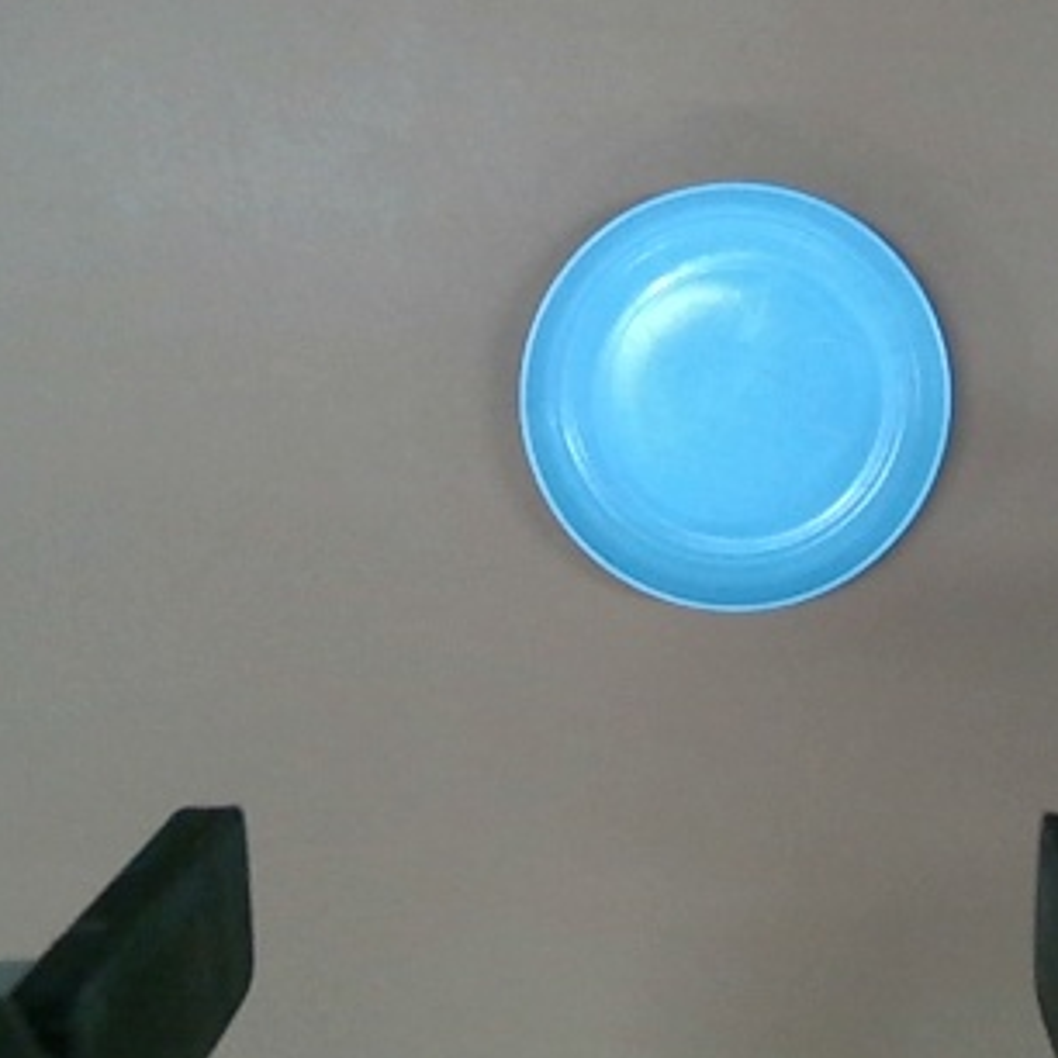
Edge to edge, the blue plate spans 20.2cm.
